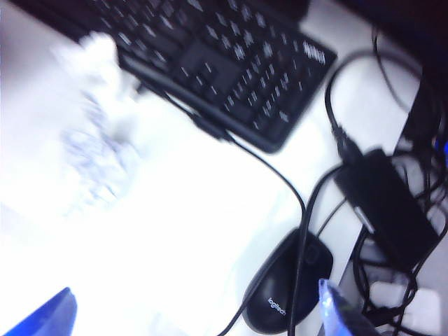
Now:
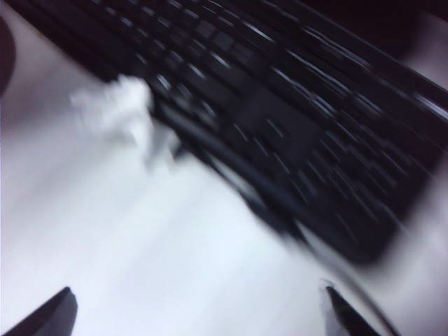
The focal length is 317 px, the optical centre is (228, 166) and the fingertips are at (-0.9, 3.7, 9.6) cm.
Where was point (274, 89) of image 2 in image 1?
[205, 42]
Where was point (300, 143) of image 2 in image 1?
[227, 78]
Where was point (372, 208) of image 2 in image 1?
[276, 117]
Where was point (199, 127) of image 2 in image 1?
[154, 70]
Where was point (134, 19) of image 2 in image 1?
out of view
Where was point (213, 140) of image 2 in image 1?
[164, 77]
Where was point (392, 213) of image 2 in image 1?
[289, 120]
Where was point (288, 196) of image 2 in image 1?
[221, 113]
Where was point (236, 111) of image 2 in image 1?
[180, 57]
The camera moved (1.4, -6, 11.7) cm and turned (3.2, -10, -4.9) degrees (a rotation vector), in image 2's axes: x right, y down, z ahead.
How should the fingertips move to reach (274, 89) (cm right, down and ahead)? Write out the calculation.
Same point in image 1: (205, 42)
Lens distortion: small
Corrected for the turn = (205, 42) rotated by (-3.2, 10, 4.9) degrees = (270, 62)
Shift in y = 62 − 89 = -27 px
Pixels from centre = 62 − 166 = -104 px
Depth = (focal length × move down − pixels from centre × move ahead) ÷ shift = (317 × (-6) − (-104) × 11.7) ÷ (-27) = (-1902 − (-1216.8)) ÷ (-27) = -685.2 ÷ (-27) = 25.4 cm
Right of the camera = (x − centre x) × depth ÷ focal length = (274 − 228) × 25.4 ÷ 317 = 3.7 cm
Down from the camera = (y − centre y) × depth ÷ focal length = (89 − 166) × 25.4 ÷ 317 = -6.2 cm
From the fingertips = (right, down, depth) − fingertips = (3.7, -6.2, 25.4) − (-0.9, 3.7, 9.6) = (4.6, -9.9, 15.8) cm
Between the fingers? no
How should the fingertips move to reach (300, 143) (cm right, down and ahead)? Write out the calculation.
Same point in image 1: (227, 78)
Lens distortion: small
Corrected for the turn = (227, 78) rotated by (-3.2, 10, 4.9) degrees = (289, 98)
Shift in y = 98 − 143 = -45 px
Pixels from centre = 98 − 166 = -68 px
Depth = (focal length × move down − pixels from centre × move ahead) ÷ shift = (317 × (-6) − (-68) × 11.7) ÷ (-45) = (-1902 − (-795.6)) ÷ (-45) = -1106.4 ÷ (-45) = 24.6 cm
Right of the camera = (x − centre x) × depth ÷ focal length = (300 − 228) × 24.6 ÷ 317 = 5.6 cm
Down from the camera = (y − centre y) × depth ÷ focal length = (143 − 166) × 24.6 ÷ 317 = -1.8 cm
From the fingertips = (right, down, depth) − fingertips = (5.6, -1.8, 24.6) − (-0.9, 3.7, 9.6) = (6.5, -5.5, 15.0) cm
Between the fingers? no
